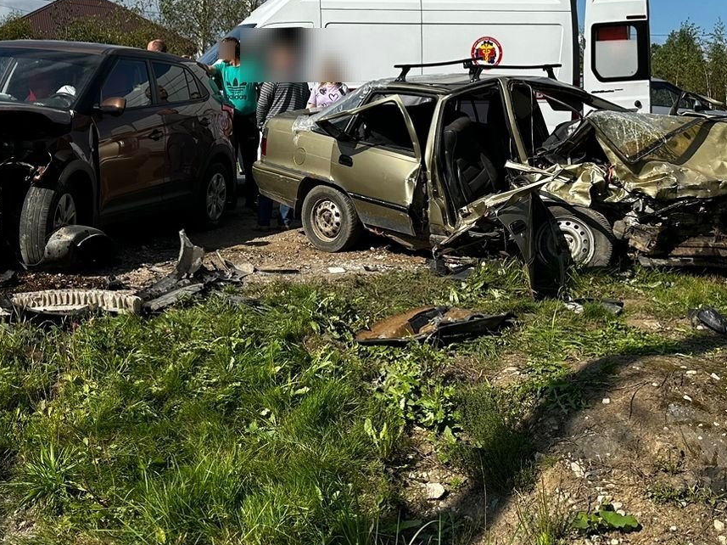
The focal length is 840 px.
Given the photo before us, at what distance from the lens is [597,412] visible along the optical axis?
3.86 m

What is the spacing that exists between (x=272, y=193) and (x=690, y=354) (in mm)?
4358

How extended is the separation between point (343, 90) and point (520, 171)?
12.0 feet

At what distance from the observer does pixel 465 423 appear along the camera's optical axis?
3.81 m

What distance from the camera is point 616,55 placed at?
1161 cm

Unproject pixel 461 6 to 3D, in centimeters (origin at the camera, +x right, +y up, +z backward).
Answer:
(127, 346, -1079)

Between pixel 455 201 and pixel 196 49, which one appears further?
pixel 196 49

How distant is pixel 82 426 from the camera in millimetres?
3607

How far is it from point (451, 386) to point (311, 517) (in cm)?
128

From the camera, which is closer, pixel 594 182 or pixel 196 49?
pixel 594 182

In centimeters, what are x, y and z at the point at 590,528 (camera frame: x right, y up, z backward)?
(79, -89, -315)

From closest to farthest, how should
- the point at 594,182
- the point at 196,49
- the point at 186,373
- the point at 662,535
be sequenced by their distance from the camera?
the point at 662,535
the point at 186,373
the point at 594,182
the point at 196,49

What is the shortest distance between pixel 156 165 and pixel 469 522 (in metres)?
4.68

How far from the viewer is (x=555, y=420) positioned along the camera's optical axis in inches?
151

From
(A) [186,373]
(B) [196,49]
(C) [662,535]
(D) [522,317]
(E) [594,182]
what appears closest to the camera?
(C) [662,535]

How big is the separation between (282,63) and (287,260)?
12.8 ft

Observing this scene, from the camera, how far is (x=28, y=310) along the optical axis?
4618mm

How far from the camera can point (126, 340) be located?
14.6 feet

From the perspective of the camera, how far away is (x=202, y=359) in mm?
4363

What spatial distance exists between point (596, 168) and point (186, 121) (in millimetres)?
3580

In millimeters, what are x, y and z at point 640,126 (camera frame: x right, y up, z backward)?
(2068, 1114, -6453)

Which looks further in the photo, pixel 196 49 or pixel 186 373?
pixel 196 49

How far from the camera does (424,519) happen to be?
322 centimetres
